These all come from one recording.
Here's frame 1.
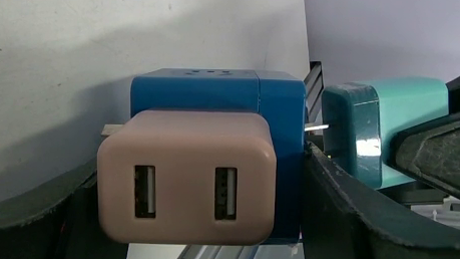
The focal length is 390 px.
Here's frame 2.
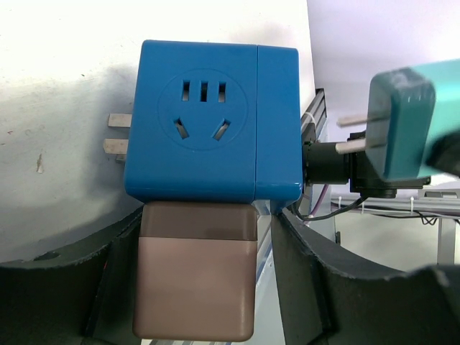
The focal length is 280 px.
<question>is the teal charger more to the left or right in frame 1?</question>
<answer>Right</answer>
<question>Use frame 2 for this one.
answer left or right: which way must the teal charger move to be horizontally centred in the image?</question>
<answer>Left</answer>
